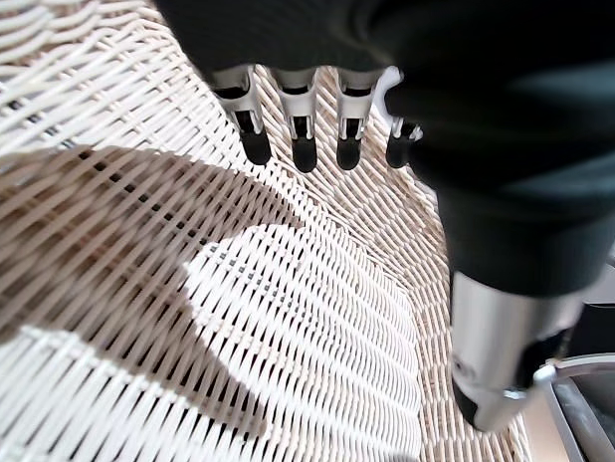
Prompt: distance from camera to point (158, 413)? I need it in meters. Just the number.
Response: 0.100

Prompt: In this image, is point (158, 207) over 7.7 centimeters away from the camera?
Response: Yes

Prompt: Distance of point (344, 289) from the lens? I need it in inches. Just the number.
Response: 8.3

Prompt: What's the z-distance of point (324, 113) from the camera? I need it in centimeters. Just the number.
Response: 19.9

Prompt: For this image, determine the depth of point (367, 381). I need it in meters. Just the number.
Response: 0.188

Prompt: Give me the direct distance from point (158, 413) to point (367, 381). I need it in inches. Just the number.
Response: 5.0

